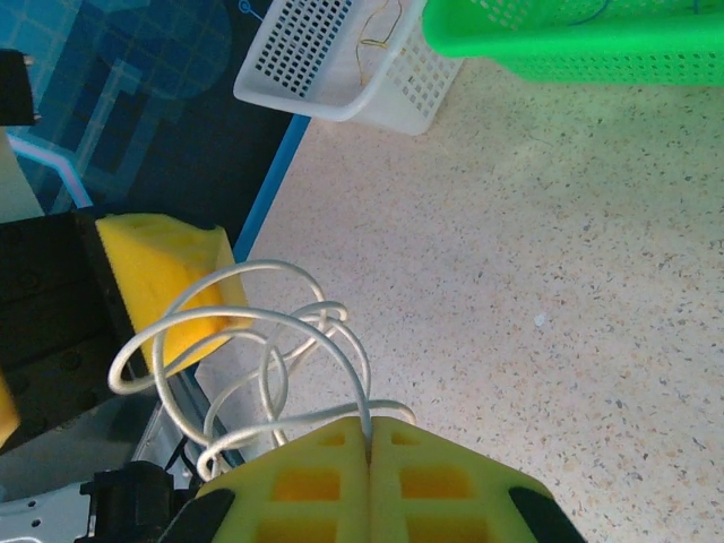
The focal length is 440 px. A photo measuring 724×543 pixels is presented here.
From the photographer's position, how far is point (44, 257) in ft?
0.479

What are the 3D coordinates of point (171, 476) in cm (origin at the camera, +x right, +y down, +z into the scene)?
(-19.2, 20.1, 44.0)

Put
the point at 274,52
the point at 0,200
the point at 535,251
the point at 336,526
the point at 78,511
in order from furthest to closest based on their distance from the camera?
the point at 274,52 → the point at 78,511 → the point at 535,251 → the point at 0,200 → the point at 336,526

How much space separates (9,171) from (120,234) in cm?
5.1

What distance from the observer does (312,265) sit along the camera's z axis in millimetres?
528

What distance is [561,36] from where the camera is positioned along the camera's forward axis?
242 mm

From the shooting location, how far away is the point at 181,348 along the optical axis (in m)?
0.125

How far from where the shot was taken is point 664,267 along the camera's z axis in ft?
0.859

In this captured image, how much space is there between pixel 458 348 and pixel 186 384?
475 millimetres

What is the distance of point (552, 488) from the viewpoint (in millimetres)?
268

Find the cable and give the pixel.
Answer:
(261, 268)

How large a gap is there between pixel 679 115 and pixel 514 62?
119 mm

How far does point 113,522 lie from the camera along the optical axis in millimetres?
378

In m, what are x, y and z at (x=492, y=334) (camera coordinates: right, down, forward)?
(0.096, 0.043, 0.330)

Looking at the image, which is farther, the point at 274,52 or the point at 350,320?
the point at 274,52

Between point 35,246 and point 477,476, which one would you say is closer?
point 477,476

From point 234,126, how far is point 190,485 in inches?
19.61

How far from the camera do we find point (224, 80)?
0.643 metres
